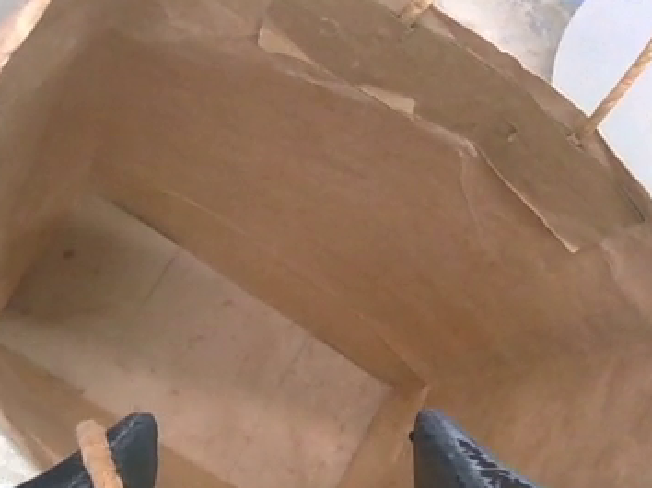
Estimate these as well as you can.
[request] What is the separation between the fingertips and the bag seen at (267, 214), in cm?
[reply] 25.8
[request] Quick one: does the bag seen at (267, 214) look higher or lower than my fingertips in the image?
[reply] higher
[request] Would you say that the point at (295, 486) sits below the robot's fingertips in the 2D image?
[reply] yes
